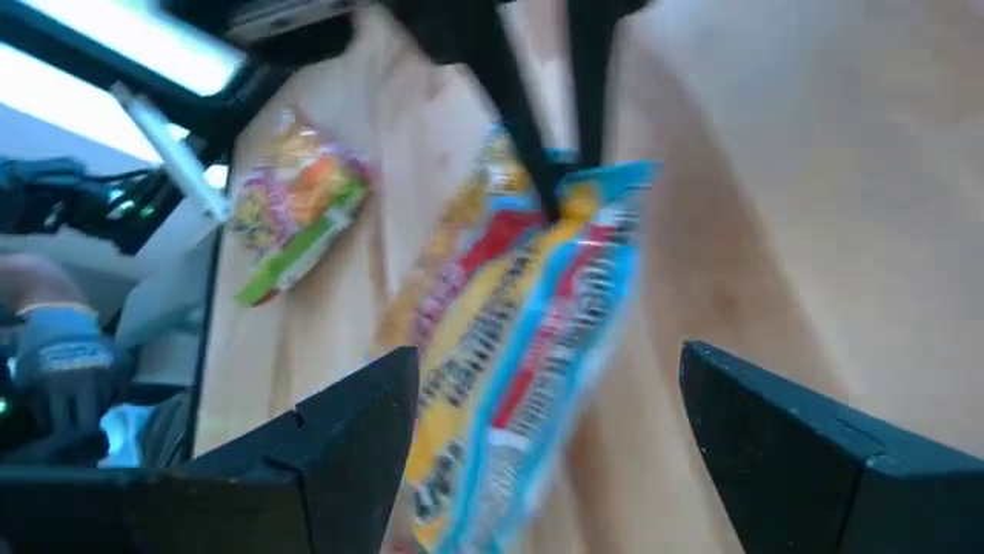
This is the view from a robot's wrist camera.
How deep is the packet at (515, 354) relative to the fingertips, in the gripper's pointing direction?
3 cm.
